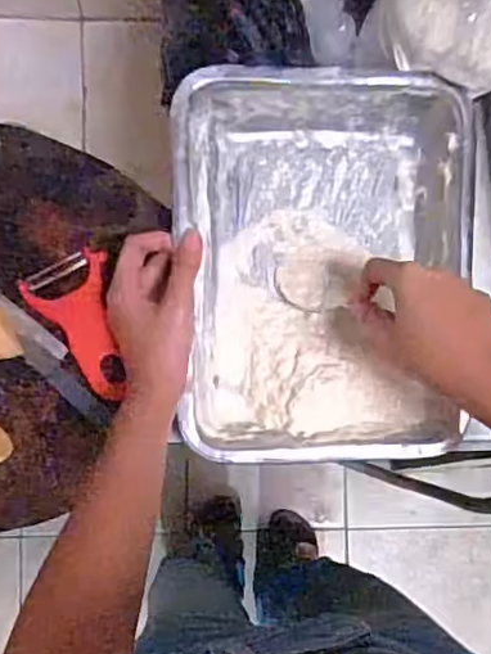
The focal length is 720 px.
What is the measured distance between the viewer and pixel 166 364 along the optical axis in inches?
19.27

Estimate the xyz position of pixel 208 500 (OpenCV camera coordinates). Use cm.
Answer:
(-6.6, 31.3, 126.7)

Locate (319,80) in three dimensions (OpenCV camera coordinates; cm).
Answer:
(5.4, -17.4, 54.3)

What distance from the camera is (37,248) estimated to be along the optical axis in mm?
560

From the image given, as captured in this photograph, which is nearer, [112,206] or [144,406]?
[144,406]

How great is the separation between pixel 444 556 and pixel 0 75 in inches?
41.76

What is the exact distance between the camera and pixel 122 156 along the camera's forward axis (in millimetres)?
926

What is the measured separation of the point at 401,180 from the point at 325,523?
2.841ft

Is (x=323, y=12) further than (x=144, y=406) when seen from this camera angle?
Yes

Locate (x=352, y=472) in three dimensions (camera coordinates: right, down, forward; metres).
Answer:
(0.201, 0.272, 1.314)

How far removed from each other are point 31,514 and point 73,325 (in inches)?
5.61

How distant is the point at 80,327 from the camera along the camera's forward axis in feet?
1.785

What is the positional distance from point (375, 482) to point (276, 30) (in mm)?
953

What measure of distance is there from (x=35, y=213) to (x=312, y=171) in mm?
213

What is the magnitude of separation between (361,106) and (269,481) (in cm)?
87.5

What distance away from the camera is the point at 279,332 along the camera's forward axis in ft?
1.846

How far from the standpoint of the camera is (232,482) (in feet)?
4.216

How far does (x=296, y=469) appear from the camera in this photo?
1.301 meters

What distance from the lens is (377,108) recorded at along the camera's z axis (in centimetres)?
56.7

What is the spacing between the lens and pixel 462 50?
51.7 centimetres
